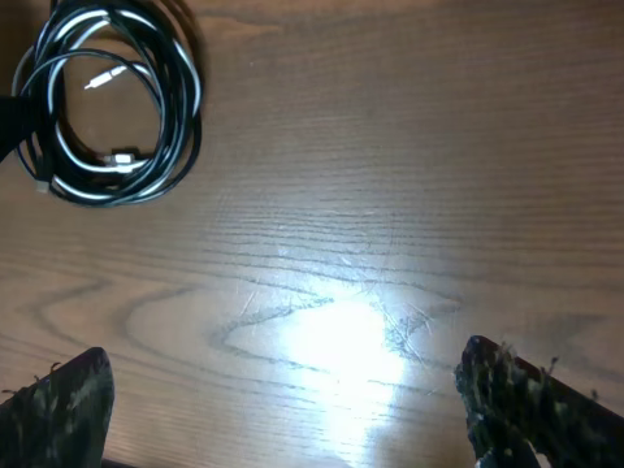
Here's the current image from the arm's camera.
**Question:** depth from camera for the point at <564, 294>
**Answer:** 27.0 cm.

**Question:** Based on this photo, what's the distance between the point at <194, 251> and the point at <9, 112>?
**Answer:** 16.3 cm.

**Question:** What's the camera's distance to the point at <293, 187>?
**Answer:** 28.9 cm.

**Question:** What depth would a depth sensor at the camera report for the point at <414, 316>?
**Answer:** 29.6 cm.

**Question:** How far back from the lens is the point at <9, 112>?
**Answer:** 27.7 cm.

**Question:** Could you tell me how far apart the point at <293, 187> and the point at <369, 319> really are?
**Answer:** 10.7 cm.

